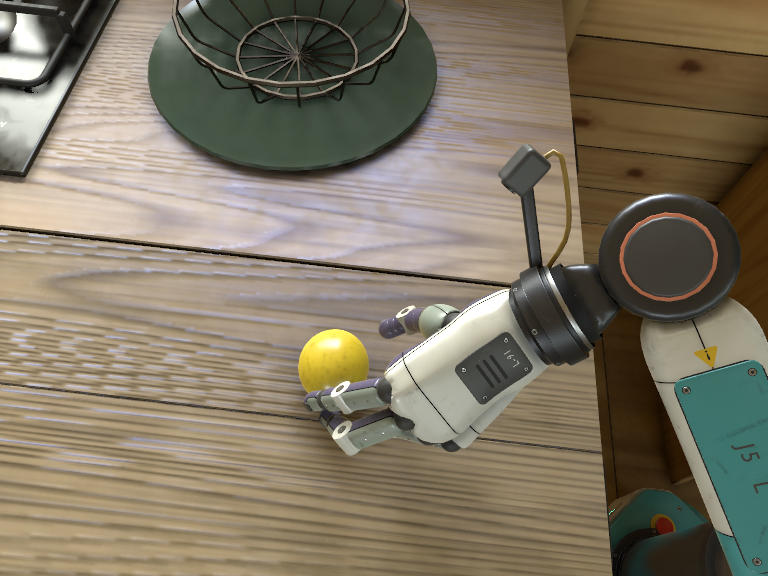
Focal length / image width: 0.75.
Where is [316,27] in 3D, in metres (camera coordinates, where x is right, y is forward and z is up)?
(-0.084, 0.718, 0.323)

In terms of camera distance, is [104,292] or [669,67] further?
[669,67]

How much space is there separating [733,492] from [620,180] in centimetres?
107.8

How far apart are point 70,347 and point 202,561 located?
0.22 m

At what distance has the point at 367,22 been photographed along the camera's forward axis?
728 millimetres

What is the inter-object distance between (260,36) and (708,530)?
35.33 inches

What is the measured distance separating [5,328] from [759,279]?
1222 millimetres

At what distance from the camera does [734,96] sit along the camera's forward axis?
105.0 centimetres

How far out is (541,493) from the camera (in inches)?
18.13

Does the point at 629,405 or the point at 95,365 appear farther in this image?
the point at 629,405

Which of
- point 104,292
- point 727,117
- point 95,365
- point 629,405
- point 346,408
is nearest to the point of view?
point 346,408

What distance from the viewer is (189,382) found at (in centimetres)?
49.0

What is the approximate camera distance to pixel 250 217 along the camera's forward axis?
0.58 metres

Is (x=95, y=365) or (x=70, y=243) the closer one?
(x=95, y=365)

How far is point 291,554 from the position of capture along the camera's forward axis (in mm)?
429

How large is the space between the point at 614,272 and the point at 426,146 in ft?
1.18

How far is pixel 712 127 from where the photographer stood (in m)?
1.12

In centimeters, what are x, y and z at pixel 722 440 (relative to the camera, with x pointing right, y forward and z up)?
(17.7, 30.4, -8.0)

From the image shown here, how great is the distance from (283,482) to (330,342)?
0.379 ft

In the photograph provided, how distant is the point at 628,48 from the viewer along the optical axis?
3.242ft

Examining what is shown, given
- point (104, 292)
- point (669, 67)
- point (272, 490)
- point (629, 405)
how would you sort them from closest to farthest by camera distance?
point (272, 490)
point (104, 292)
point (669, 67)
point (629, 405)

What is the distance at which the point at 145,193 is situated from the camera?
23.02 inches

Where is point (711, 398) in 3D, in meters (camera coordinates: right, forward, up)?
(0.172, 0.305, -0.058)
